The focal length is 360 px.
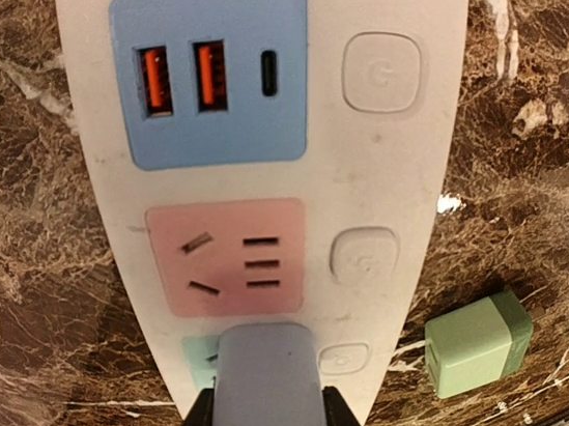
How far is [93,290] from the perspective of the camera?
12.0cm

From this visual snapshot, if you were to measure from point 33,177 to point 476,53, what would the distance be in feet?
0.462

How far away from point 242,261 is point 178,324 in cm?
2.8

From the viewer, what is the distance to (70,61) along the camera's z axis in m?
0.052

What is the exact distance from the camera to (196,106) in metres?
0.060

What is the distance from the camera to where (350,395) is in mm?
119

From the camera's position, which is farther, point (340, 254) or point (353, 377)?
point (353, 377)

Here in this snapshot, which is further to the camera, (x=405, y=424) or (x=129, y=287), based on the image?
(x=405, y=424)

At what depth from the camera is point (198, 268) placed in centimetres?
7.9

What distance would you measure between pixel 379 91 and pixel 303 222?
31mm

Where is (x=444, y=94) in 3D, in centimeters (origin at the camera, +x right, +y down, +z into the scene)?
(3.2, -2.3, 6.3)

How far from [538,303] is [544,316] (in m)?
0.020

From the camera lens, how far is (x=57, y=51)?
0.075 m

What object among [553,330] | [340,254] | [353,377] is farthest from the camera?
[553,330]

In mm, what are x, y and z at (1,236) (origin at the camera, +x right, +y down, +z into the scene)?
(-105, 9, 103)

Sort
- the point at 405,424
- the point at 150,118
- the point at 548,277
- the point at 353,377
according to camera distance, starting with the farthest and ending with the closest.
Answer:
the point at 405,424 > the point at 548,277 > the point at 353,377 > the point at 150,118

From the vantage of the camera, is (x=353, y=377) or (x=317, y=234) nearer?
(x=317, y=234)

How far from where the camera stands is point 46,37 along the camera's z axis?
73mm

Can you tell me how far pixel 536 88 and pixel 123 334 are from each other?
0.597 feet

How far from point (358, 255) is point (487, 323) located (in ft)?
0.294

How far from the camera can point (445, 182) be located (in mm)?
109

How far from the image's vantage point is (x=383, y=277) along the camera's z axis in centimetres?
8.7

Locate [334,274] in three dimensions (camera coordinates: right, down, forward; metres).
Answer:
(0.012, 0.015, 0.084)
